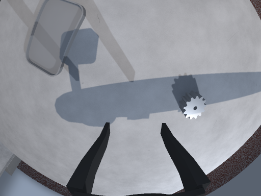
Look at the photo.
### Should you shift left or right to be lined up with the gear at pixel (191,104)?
right

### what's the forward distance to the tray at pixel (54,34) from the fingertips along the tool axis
2.7 centimeters

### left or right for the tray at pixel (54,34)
left

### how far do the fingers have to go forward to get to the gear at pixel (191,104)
1.9 centimeters

